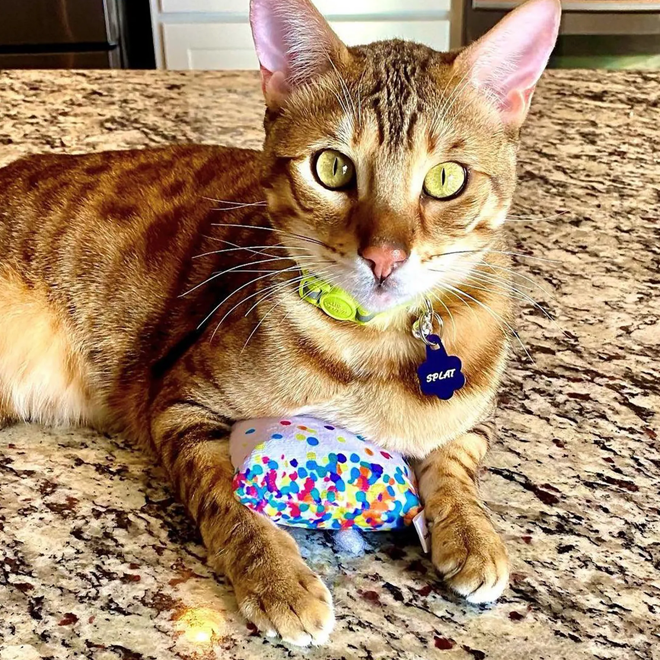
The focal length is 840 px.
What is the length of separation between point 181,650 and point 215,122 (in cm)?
143

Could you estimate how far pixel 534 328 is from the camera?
4.20 ft

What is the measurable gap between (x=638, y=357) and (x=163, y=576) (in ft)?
2.37

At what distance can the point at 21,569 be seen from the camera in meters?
0.83

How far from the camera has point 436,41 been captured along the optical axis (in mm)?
3739

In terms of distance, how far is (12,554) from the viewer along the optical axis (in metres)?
0.85

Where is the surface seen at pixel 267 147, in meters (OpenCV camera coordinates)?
(-0.08, -0.24, 1.11)

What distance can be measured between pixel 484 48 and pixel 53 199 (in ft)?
2.43

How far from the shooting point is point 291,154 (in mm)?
1046

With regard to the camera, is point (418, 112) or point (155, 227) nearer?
point (418, 112)

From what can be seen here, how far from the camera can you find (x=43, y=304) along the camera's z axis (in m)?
1.31

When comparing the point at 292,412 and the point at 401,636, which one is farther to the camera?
the point at 292,412

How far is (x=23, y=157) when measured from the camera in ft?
5.24

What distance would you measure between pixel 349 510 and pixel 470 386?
10.9 inches

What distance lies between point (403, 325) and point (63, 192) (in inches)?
26.5

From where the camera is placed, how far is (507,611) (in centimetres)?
79

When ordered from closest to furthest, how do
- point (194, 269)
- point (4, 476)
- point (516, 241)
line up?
point (4, 476) → point (194, 269) → point (516, 241)

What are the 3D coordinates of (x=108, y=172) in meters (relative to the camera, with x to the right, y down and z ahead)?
(-0.38, -0.27, 1.43)

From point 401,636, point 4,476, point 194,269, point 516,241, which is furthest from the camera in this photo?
point 516,241

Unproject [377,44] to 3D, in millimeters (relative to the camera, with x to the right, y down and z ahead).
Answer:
(65, -394, 1154)

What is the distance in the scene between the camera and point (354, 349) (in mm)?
1050

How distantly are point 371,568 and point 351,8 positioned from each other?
10.8 ft

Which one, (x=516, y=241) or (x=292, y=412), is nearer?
(x=292, y=412)
